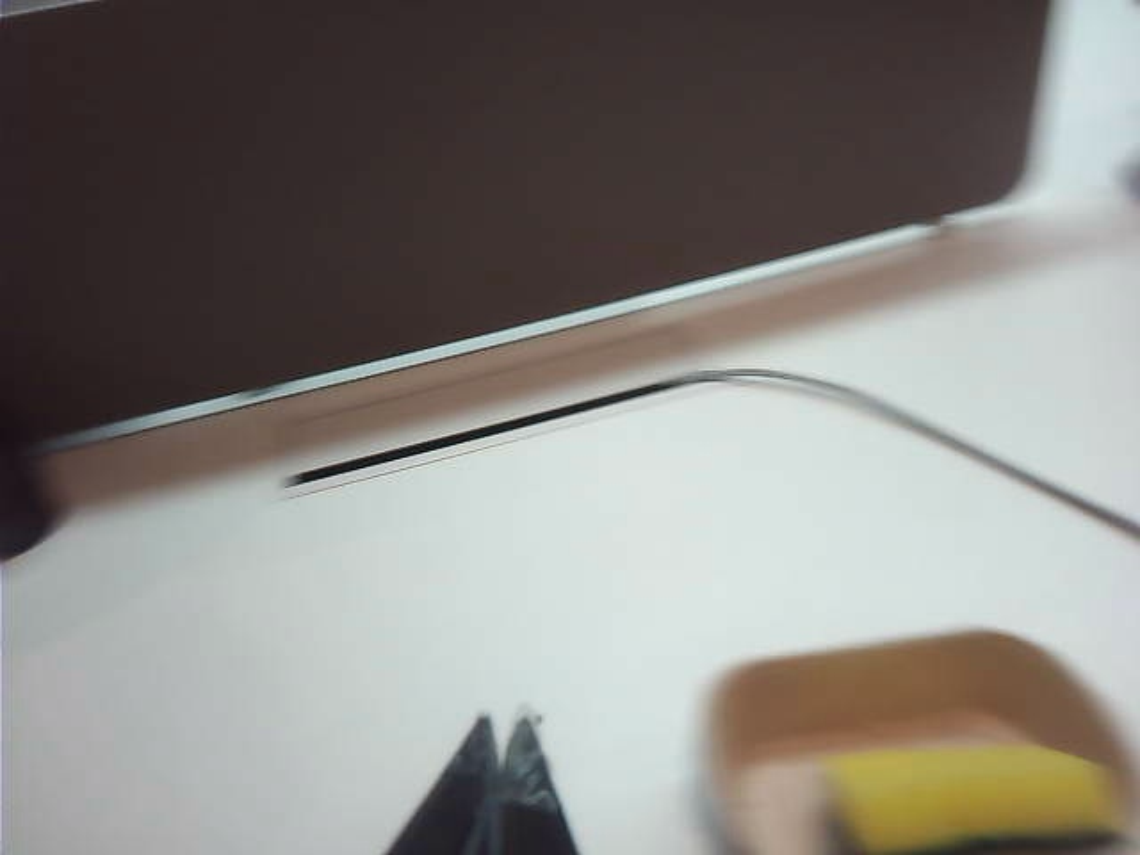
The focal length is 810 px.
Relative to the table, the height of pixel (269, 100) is 10.2 inches.
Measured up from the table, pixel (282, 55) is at 11.3 inches.
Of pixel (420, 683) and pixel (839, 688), pixel (839, 688) is higher.
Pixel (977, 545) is 0.0 inches above the table.
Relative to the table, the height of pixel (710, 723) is 1.7 inches.
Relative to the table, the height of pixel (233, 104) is 10.3 inches.
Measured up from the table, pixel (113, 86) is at 11.4 inches.
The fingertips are 12.6 inches off the table.
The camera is 16.0 inches above the table.
